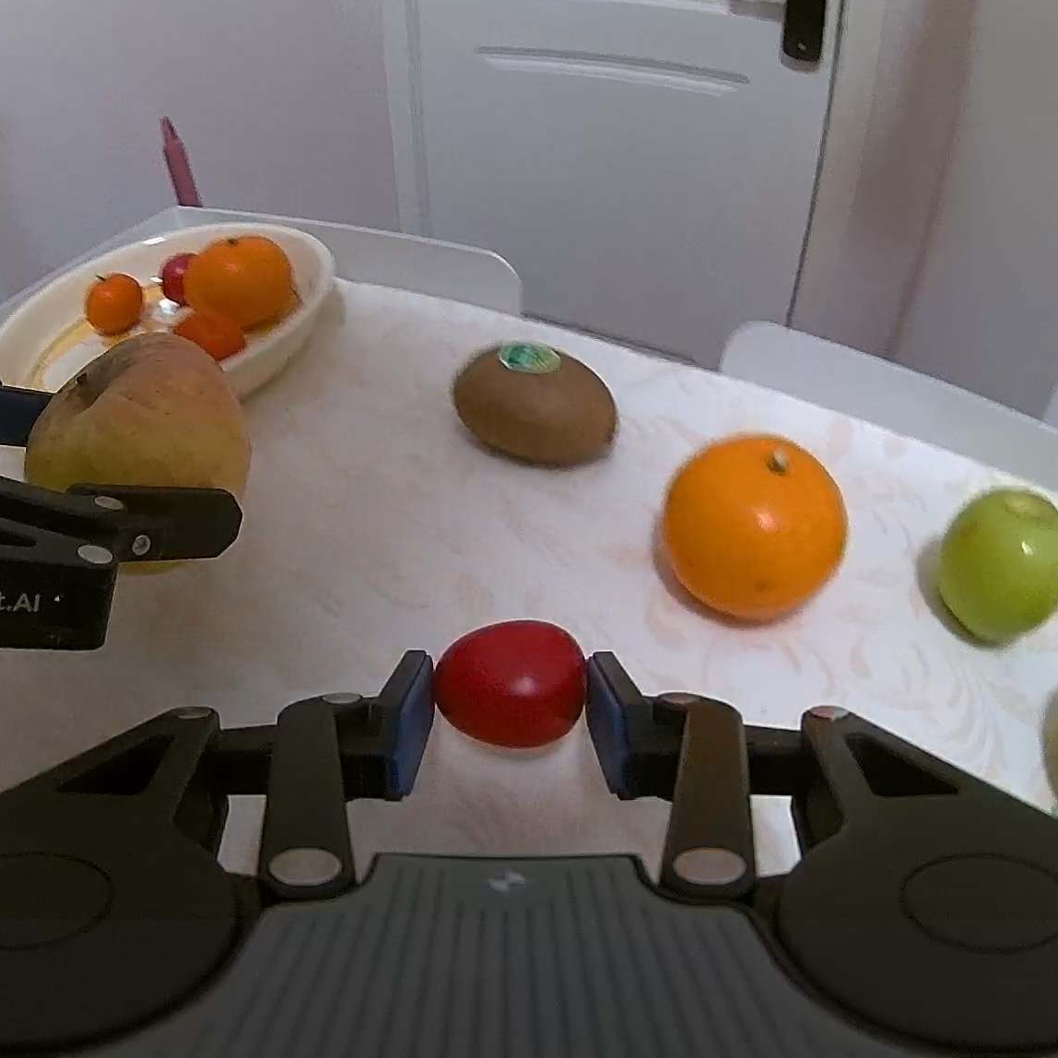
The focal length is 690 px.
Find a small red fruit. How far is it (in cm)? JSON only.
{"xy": [511, 684], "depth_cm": 13.1}
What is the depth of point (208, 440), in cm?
17.0
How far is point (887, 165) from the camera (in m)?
0.857
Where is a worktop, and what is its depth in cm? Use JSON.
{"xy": [358, 511], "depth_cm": 24.9}
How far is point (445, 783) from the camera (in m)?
0.175
